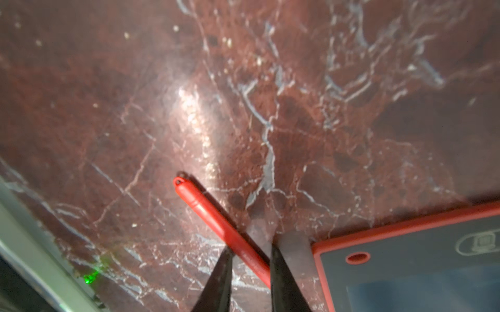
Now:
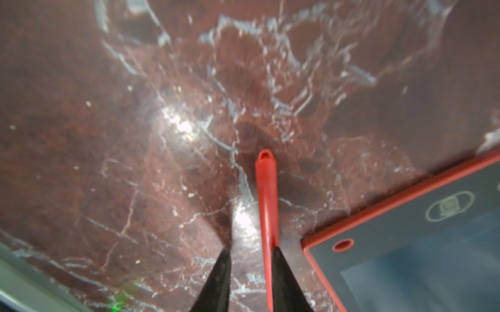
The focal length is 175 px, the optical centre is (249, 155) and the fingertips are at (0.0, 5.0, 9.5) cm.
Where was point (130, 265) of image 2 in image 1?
[125, 227]
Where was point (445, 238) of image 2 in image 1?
[468, 276]
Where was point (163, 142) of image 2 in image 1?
[195, 98]
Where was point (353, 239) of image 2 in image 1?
[370, 253]
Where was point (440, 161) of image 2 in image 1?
[485, 191]
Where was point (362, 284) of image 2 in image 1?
[363, 305]
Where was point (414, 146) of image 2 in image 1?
[463, 167]
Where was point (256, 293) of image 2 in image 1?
[250, 289]
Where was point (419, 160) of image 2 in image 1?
[463, 185]
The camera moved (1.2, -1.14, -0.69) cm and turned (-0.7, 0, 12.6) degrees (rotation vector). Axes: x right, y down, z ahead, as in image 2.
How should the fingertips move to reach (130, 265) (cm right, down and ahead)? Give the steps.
Match in image 1: (125, 227)
Lens distortion: small, but non-square pixels can throw off triangulation
Estimated depth ≈ 10.4 cm
Right of the camera ≈ -7.1 cm
Down from the camera ≈ 6.1 cm
From the fingertips = (right, down, depth) - fingertips = (-7.1, 6.1, 10.4) - (0.0, 5.0, 9.5) = (-7.1, 1.1, 0.9) cm
If I closed now, would that point be between the fingertips? no
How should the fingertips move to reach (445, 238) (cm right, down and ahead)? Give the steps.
Match in image 1: (468, 276)
Lens distortion: small
With the camera's turn undone = (468, 276) rotated by (0.7, 0, -12.6) degrees = (487, 223)
Shift in x = 487 - 445 = 42 px
Pixels from centre = 487 - 249 = 238 px
Depth = (focal length * move right - pixels from centre * move ahead) / shift = (175 * 1.2 - 238 * (-0.69)) / 42 = (210 - (-164.22)) / 42 = 374.22 / 42 = 8.9 cm
Right of the camera ≈ 10.0 cm
Down from the camera ≈ 4.0 cm
From the fingertips = (right, down, depth) - fingertips = (10.0, 4.0, 8.9) - (0.0, 5.0, 9.5) = (10.0, -1.0, -0.6) cm
If I closed now, would that point be between the fingertips? no
